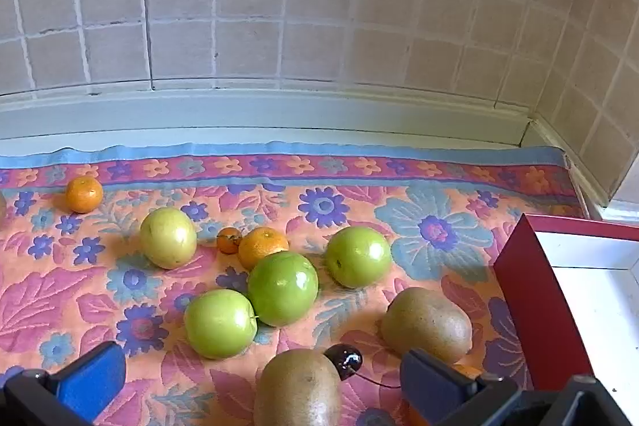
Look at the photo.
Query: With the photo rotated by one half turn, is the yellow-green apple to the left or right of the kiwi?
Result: Right
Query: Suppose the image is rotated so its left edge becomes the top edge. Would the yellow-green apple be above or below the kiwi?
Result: Above
